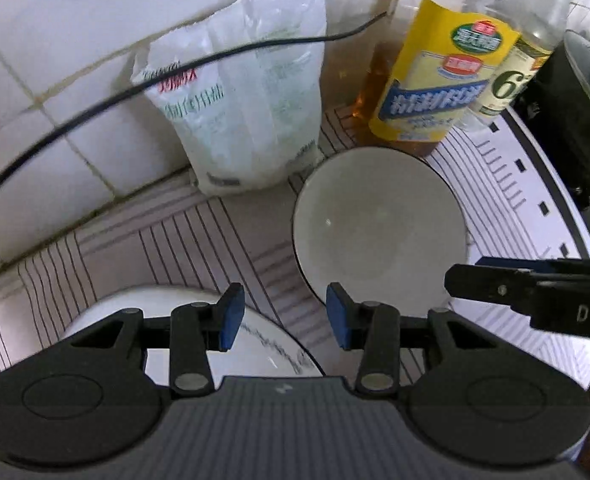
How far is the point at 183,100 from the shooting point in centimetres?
14.7

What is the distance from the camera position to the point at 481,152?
29.7cm

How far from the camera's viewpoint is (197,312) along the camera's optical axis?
9.6 centimetres

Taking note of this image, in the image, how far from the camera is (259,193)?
25.9 centimetres

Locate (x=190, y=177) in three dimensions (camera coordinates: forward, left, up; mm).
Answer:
(259, 89, 53)

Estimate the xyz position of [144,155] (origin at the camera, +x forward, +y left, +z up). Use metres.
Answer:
(0.223, 0.118, 0.065)

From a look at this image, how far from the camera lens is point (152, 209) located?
0.248 m

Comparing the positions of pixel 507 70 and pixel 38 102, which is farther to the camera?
pixel 507 70

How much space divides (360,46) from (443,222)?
15.5 centimetres

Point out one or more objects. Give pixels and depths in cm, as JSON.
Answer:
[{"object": "glossy round plate", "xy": [270, 344], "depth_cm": 19.0}]

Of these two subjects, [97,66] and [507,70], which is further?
[507,70]

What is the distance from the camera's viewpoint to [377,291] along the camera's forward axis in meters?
0.197

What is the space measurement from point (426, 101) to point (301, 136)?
95 mm

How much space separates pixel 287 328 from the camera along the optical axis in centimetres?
23.4

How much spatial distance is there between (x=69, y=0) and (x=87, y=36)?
26 millimetres

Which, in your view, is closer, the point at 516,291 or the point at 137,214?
the point at 516,291

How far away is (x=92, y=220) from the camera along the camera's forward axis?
0.784 feet

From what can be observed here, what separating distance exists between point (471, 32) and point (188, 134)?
0.577 feet
